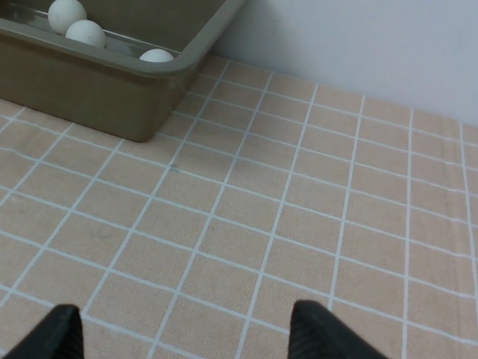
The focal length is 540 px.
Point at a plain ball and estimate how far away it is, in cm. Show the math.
Position in the image: (65, 10)
Endpoints: (49, 23), (80, 3)
Span in pixels = √((80 − 49)² + (23 − 3)²) = 37 px
Actual span ≈ 3.8 cm
Distance = focal length × actual span ÷ span in pixels = 540 × 3.8 ÷ 37 = 55.5 cm
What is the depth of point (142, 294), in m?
0.344
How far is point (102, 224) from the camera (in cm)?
38.5
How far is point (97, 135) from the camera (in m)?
0.460
